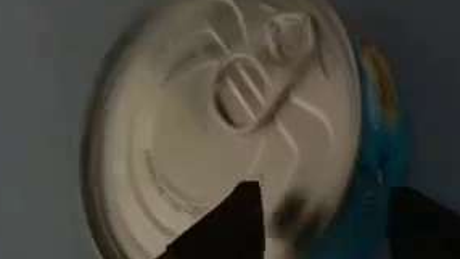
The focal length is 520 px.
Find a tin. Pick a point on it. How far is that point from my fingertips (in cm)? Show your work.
Where the fingertips would meet: pixel (336, 211), depth ≈ 11.0 cm
Tin: pixel (243, 94), depth ≈ 12.3 cm
Forward = object depth - fingertip depth = 12.3 - 11.0 = 1.3 cm
Right of the fingertips ≈ -2.1 cm
Down from the fingertips ≈ -2.5 cm
Total distance = sqrt(forward^2 + right^2 + down^2) = sqrt(1.3^2 + (-2.1)^2 + (-2.5)^2) = 3.5 cm
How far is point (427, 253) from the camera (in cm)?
8.5
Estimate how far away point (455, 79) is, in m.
0.129
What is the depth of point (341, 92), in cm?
11.2
